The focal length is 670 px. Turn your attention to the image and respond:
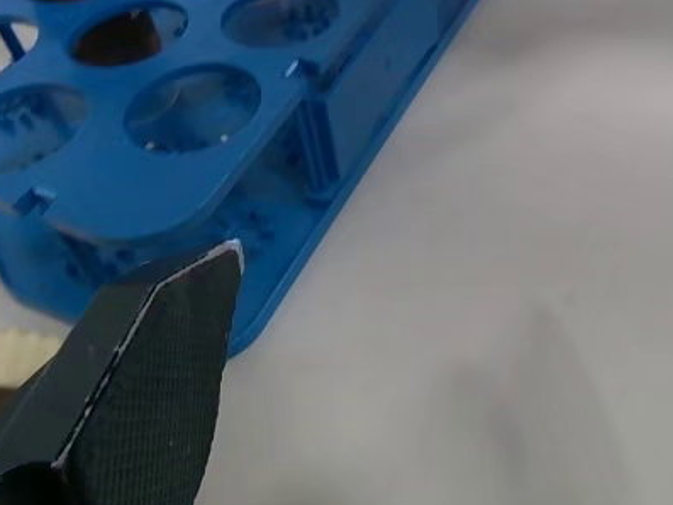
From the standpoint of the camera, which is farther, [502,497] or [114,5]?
[114,5]

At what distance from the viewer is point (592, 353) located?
0.138 meters

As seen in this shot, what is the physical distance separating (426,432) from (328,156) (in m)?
0.071

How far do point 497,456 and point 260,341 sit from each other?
0.057m

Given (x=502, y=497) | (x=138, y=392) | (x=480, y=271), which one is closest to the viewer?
(x=138, y=392)

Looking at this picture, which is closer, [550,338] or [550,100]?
[550,338]

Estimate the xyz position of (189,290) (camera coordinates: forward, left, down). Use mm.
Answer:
(85, 18, 5)

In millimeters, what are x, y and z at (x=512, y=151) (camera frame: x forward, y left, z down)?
(180, -48, -28)

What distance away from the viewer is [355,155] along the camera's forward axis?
18.0 cm

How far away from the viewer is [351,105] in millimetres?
168

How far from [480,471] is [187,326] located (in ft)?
0.232

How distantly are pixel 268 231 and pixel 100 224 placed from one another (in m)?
0.052

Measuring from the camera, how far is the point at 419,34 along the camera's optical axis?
0.192 metres

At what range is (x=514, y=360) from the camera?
14.0cm

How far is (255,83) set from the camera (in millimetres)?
145

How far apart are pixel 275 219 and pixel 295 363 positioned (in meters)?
0.040

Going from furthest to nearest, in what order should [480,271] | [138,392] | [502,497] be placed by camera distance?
[480,271] → [502,497] → [138,392]

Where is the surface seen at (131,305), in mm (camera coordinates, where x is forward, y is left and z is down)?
(75, 22, 6)

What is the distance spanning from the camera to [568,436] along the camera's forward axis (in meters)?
0.129

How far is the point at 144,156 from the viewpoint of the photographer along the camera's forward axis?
0.133 meters

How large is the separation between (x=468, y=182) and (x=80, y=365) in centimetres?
12.6

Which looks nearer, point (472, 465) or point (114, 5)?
point (472, 465)

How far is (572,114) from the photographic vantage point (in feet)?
0.608
